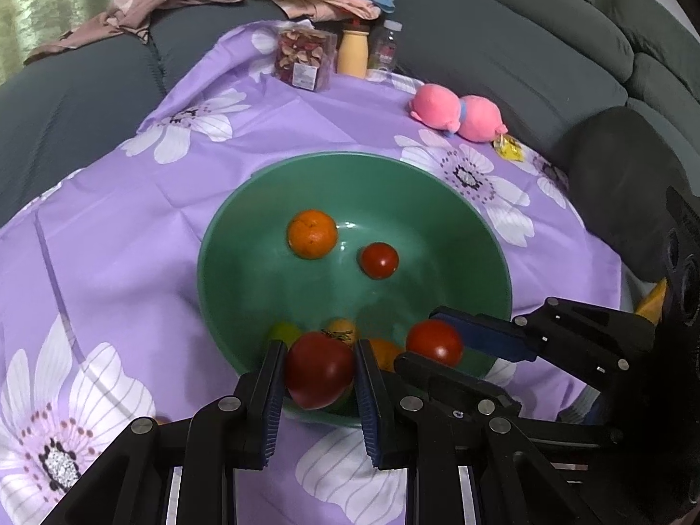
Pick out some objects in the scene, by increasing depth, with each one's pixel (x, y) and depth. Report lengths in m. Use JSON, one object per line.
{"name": "green lime", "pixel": [287, 332], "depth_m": 0.195}
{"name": "green bowl", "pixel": [250, 281], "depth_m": 0.227}
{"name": "orange tangerine", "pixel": [311, 234], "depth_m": 0.239}
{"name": "pink plush toy", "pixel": [477, 119], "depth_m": 0.414}
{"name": "yellow wrapped candy", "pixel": [506, 146], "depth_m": 0.470}
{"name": "orange bottle", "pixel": [352, 59], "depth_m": 0.523}
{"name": "clear plastic bottle", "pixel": [382, 57], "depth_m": 0.527}

